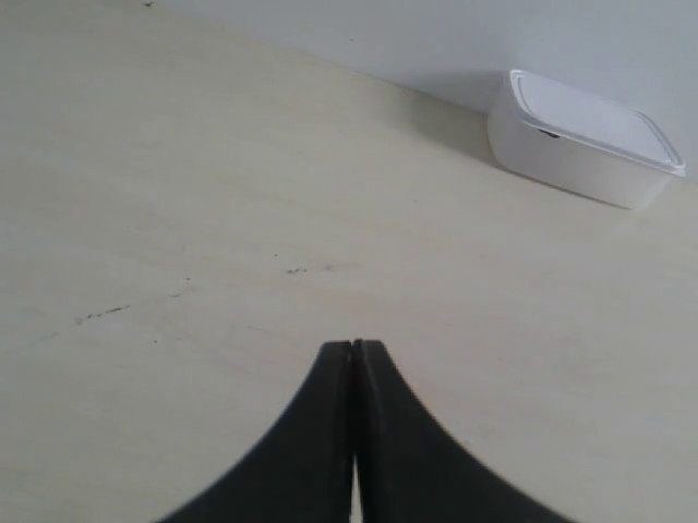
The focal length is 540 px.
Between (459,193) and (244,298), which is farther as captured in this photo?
(459,193)

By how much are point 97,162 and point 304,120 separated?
0.656 ft

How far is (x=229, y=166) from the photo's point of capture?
0.43 meters

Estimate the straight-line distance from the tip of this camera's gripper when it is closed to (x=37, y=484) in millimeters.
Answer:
185

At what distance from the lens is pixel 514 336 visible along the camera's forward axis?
0.38 meters

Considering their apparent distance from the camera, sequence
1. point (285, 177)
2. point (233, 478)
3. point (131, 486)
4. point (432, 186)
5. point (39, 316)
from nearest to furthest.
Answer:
point (233, 478)
point (131, 486)
point (39, 316)
point (285, 177)
point (432, 186)

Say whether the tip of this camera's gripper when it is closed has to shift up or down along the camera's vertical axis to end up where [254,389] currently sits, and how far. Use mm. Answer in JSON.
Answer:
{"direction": "down", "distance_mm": 50}

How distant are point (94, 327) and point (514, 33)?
51.7 cm

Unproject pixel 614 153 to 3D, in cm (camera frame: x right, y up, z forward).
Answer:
(26.0, 8.2, 52.6)

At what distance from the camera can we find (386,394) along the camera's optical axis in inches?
3.56

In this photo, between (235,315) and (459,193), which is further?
(459,193)

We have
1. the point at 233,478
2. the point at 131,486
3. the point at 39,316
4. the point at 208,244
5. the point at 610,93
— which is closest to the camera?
the point at 233,478

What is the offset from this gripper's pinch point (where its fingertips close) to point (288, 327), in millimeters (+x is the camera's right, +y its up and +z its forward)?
(-37, -23, 207)

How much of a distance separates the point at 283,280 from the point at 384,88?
1.156 feet

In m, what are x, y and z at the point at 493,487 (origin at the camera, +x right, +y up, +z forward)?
(0.018, -0.030, 0.065)

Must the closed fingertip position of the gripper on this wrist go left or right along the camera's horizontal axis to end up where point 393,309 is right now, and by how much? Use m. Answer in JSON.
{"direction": "right", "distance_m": 0.030}

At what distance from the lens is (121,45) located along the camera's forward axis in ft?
1.73

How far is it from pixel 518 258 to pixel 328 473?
0.41 m

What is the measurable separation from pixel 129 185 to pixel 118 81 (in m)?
0.15

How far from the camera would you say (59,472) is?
233 mm

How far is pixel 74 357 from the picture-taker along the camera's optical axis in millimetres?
274

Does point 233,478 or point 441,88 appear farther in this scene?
point 441,88

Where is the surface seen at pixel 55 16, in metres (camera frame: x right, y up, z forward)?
(-0.287, 0.217, 0.533)

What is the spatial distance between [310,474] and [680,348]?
44.2 centimetres

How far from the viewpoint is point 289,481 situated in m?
0.07

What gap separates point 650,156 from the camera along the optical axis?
53.4 centimetres

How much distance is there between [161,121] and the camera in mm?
451
